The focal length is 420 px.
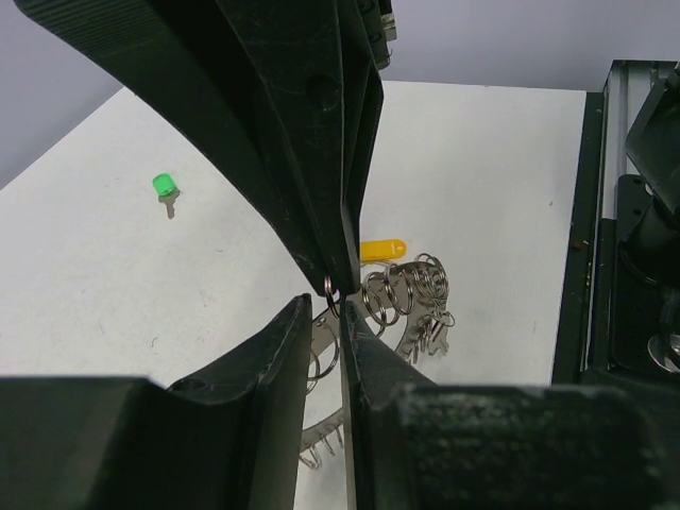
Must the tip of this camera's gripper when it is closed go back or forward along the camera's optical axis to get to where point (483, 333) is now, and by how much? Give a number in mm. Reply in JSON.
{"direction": "forward", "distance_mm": 170}

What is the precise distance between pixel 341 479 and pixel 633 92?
0.510 meters

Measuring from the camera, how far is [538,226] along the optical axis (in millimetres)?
372

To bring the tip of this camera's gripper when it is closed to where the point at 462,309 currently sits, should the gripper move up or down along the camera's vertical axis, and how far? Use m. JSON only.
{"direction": "down", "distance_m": 0.023}

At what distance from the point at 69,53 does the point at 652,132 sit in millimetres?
754

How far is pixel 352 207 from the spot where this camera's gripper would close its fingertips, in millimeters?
37

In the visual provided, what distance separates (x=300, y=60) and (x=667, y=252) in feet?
1.017

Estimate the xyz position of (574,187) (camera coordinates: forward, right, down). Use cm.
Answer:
(39.4, 22.5, -6.9)

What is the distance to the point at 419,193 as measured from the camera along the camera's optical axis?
424mm

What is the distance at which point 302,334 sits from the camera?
0.401 feet

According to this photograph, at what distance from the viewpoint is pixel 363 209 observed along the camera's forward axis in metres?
0.424

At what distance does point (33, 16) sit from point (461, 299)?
318 mm

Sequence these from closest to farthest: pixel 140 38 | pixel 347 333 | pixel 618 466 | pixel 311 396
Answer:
1. pixel 618 466
2. pixel 140 38
3. pixel 347 333
4. pixel 311 396

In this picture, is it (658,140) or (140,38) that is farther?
(658,140)

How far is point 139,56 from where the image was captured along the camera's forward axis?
86mm

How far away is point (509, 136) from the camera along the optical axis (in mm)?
454

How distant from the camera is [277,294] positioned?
37.6cm

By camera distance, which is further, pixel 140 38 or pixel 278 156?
pixel 278 156

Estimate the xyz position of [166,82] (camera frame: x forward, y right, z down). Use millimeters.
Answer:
(93, -38, -40)

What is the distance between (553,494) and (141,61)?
0.100m

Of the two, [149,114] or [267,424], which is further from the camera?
[149,114]

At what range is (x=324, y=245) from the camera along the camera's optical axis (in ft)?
0.436

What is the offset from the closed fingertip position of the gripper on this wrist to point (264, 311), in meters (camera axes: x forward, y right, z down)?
(0.218, -0.060, 0.029)

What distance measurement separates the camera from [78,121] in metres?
0.668

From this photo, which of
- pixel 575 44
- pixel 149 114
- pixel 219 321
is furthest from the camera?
pixel 149 114

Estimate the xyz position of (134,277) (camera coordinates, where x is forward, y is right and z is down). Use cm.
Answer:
(42.2, -20.6, 1.8)

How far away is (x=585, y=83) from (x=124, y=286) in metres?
0.595
